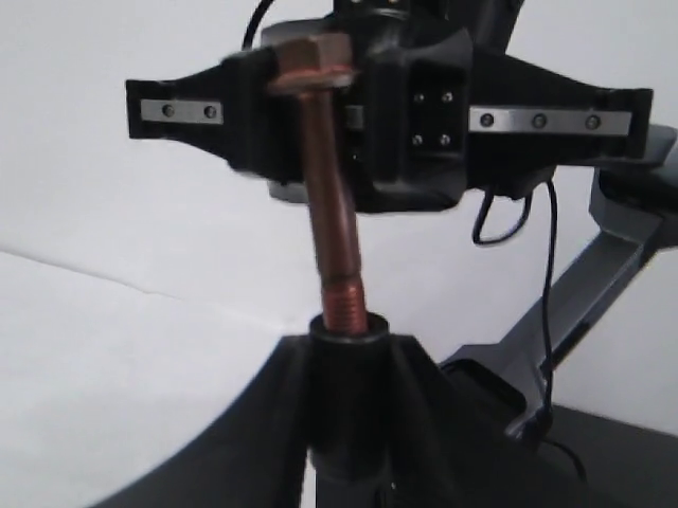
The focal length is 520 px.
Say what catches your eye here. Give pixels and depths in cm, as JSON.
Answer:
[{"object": "sleeve", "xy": [348, 349], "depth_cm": 10.2}, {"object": "bolt", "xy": [325, 202], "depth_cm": 10.7}]

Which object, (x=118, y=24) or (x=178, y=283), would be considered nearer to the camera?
(x=118, y=24)

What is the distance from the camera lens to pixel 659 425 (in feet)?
2.60

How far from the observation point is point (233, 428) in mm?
78

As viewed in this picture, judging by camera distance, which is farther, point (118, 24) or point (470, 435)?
point (118, 24)

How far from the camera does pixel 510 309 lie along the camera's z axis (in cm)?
75.0

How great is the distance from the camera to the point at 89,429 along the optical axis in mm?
492

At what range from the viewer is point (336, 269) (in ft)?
0.35

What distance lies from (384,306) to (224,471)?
0.70m

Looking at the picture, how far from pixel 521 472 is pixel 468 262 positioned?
2.239ft

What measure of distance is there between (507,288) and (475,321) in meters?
0.07

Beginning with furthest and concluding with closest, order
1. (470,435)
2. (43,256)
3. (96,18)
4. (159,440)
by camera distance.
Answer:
(43,256) → (96,18) → (159,440) → (470,435)

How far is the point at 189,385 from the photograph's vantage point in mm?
590

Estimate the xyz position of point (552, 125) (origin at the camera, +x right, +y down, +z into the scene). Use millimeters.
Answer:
(59, -29, 145)

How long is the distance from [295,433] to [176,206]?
67.1 cm

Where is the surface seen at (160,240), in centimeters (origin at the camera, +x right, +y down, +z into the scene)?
(-25.0, 1.3, 73.3)

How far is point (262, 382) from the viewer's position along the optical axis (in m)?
0.09

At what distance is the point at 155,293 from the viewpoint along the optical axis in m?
0.76
